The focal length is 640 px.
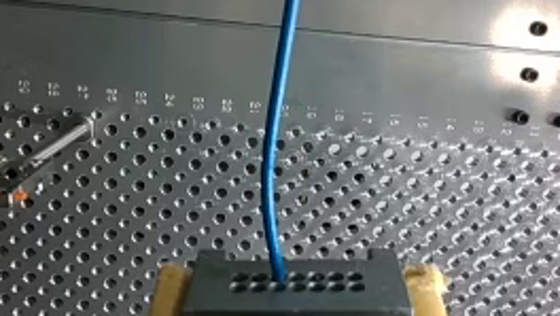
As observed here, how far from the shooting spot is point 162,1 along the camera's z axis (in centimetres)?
43.8

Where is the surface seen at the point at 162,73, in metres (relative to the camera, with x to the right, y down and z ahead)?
(-0.082, -0.059, 0.451)

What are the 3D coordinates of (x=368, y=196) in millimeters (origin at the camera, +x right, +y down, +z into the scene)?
(66, 28, 473)

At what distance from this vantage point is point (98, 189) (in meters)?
0.473

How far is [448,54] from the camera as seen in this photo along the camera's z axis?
44.5cm

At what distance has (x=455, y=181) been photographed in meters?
0.469

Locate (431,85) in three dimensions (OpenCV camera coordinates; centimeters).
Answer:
(10.7, -5.1, 45.1)

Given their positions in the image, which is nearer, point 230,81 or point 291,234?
point 230,81

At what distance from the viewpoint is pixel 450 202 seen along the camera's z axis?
1.558ft

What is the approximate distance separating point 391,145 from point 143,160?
0.182 metres

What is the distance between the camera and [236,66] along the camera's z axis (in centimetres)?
44.9

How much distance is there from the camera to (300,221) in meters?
0.480

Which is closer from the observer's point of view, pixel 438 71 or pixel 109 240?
pixel 438 71

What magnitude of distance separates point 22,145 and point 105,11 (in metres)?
0.114

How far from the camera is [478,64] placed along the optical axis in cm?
44.7

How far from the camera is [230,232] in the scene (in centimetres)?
48.4

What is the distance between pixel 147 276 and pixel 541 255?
0.304 metres

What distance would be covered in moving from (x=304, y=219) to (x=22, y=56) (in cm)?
22.9

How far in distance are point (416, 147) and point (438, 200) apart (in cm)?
4.5

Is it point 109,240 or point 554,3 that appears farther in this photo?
point 109,240
